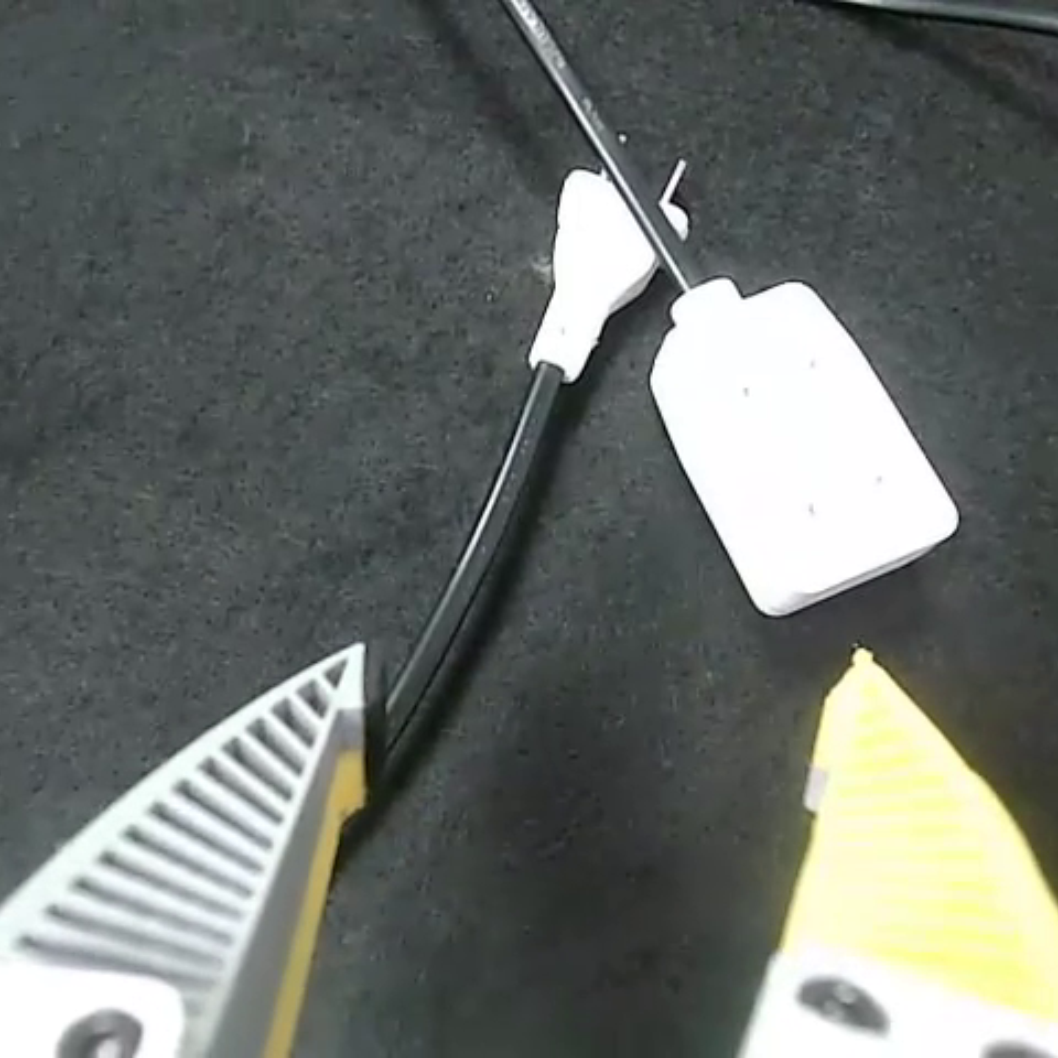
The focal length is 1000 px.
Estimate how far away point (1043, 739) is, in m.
0.158
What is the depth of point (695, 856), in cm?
15.5
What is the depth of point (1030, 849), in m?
0.153
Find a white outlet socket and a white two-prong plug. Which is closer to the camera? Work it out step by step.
White outlet socket: at (799, 444), depth ≈ 15.6 cm
White two-prong plug: at (596, 263), depth ≈ 18.1 cm
Comparison: 15.6 < 18.1
Answer: white outlet socket
